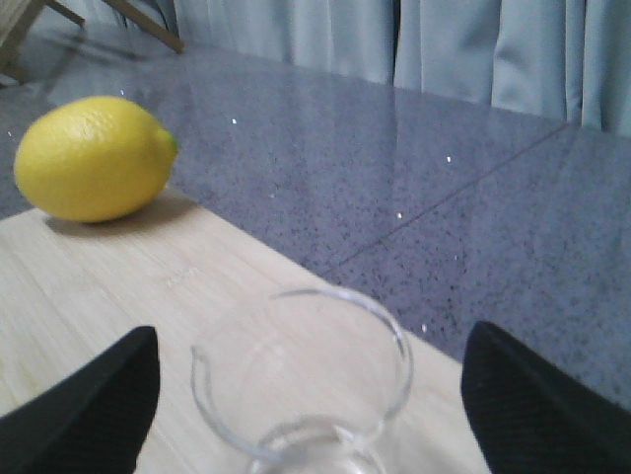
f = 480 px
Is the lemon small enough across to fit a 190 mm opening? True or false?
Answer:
true
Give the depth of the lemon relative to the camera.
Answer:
243 mm
